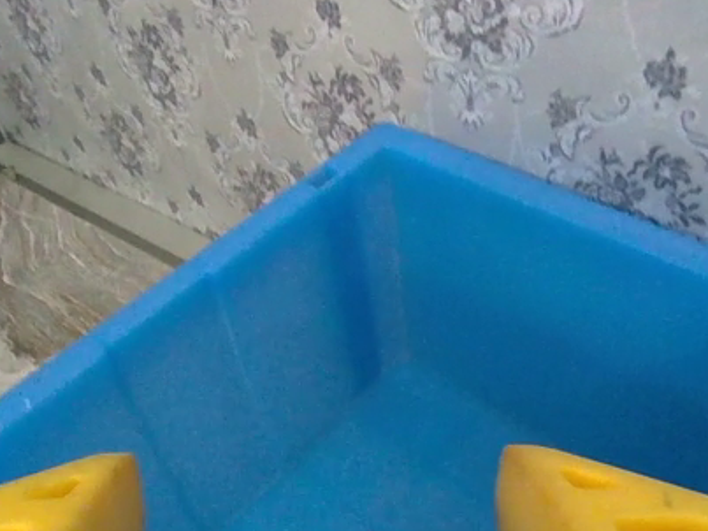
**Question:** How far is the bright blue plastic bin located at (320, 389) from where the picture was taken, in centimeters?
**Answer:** 26.6 cm

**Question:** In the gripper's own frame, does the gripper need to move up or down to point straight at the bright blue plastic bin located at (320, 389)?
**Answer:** down

